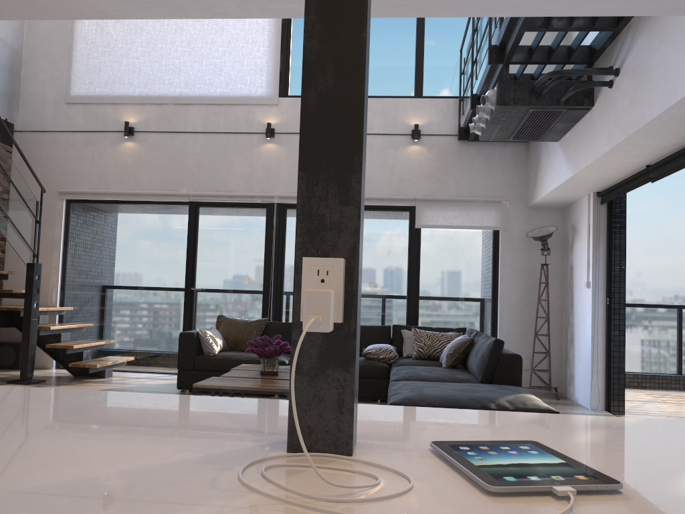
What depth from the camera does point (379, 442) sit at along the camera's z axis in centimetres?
98

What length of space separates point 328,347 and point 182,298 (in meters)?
6.42

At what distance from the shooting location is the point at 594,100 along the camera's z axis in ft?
14.7

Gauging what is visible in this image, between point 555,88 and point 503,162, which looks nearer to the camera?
point 555,88

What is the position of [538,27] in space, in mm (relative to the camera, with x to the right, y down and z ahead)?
(1313, -1598, 3966)

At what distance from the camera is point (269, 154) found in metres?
6.98

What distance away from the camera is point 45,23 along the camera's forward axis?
732 centimetres

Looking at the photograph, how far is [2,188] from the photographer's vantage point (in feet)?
18.5

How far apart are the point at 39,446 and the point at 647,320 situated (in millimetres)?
7976

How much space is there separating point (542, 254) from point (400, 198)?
5.62ft

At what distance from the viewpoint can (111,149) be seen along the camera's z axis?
7.15 m

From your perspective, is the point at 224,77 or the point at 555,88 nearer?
the point at 555,88

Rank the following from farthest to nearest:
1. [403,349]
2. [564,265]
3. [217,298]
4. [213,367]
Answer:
[217,298], [564,265], [403,349], [213,367]

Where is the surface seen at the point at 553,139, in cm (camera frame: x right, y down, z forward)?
(191, -115, 537)

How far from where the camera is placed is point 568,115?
15.4 ft

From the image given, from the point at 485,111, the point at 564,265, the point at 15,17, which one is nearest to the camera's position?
the point at 15,17

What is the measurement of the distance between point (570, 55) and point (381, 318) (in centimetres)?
348

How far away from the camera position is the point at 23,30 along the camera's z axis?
7.31 meters

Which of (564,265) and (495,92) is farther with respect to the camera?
(564,265)

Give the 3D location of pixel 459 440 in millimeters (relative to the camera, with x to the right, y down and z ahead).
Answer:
(190, 283, 962)

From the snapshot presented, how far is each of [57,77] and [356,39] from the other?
7.51m

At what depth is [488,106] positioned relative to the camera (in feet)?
15.3

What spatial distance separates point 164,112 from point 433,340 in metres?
4.18
